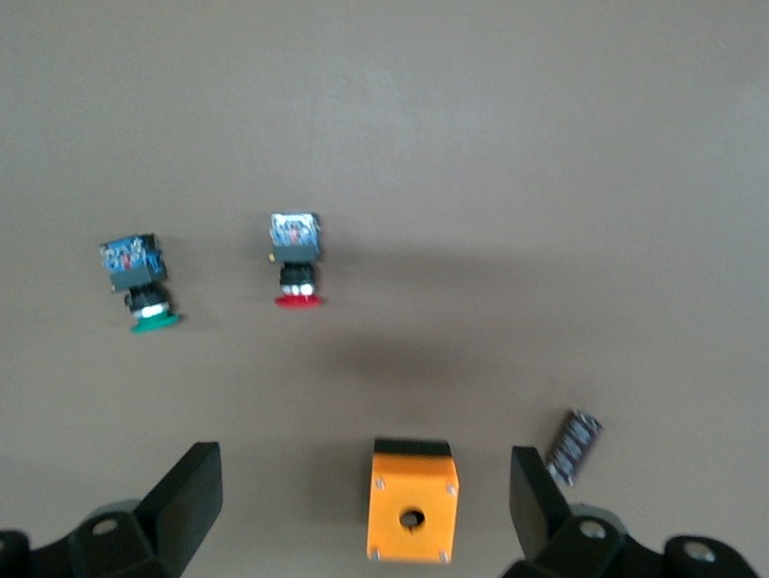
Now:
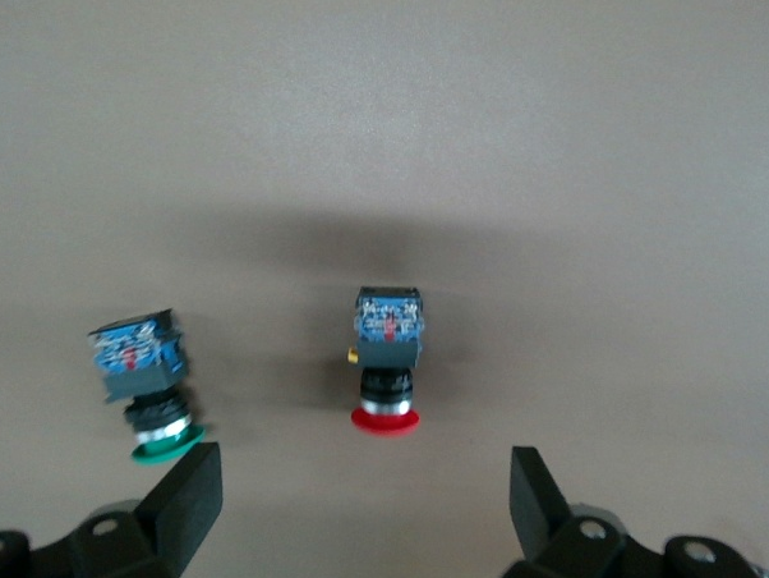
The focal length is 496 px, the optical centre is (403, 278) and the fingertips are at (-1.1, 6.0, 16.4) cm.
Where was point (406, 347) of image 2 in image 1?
[305, 248]
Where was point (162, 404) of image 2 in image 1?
[149, 292]
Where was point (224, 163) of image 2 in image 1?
[183, 132]
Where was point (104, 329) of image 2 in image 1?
[109, 242]
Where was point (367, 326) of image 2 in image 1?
[278, 235]
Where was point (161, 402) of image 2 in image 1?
[148, 290]
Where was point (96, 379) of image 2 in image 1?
[105, 275]
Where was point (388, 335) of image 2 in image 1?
[293, 240]
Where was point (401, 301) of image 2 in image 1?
[301, 217]
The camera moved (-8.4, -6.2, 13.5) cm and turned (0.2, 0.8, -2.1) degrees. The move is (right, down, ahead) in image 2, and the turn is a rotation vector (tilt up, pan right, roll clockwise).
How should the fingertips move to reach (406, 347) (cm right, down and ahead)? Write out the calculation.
Match in image 1: (305, 248)
Lens distortion: small
With the camera's turn undone = (305, 248) rotated by (-0.2, -0.8, 2.1) degrees = (299, 246)
Shift in x = 299 − 406 = -107 px
Pixels from centre = 299 − 403 = -104 px
Depth = (focal length × move right − pixels from centre × move ahead) ÷ shift = (496 × (-8.4) − (-104) × 13.5) ÷ (-107) = (-4166.4 − (-1404)) ÷ (-107) = -2762.4 ÷ (-107) = 25.8 cm
Right of the camera = (x − centre x) × depth ÷ focal length = (406 − 403) × 25.8 ÷ 496 = 0.2 cm
Down from the camera = (y − centre y) × depth ÷ focal length = (347 − 278) × 25.8 ÷ 496 = 3.6 cm
From the fingertips = (right, down, depth) − fingertips = (0.2, 3.6, 25.8) − (-1.1, 6.0, 16.4) = (1.3, -2.4, 9.4) cm
Would the fingertips close on that exact spot? no
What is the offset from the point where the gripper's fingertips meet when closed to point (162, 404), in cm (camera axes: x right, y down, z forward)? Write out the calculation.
Match in image 1: (149, 292)
Lens distortion: small
With the camera's turn undone = (149, 292) rotated by (-0.2, -0.8, 2.1) degrees = (140, 284)
Shift in y = 284 − 404 = -120 px
Pixels from centre = 284 − 278 = 6 px
Depth = (focal length × move down − pixels from centre × move ahead) ÷ shift = (496 × (-6.2) − 6 × 13.5) ÷ (-120) = (-3075.2 − 81) ÷ (-120) = -3156.2 ÷ (-120) = 26.3 cm
Right of the camera ≈ -12.9 cm
Down from the camera ≈ 6.8 cm
From the fingertips = (right, down, depth) − fingertips = (-12.9, 6.8, 26.3) − (-1.1, 6.0, 16.4) = (-11.8, 0.8, 9.9) cm
Would the fingertips close on that exact spot? no
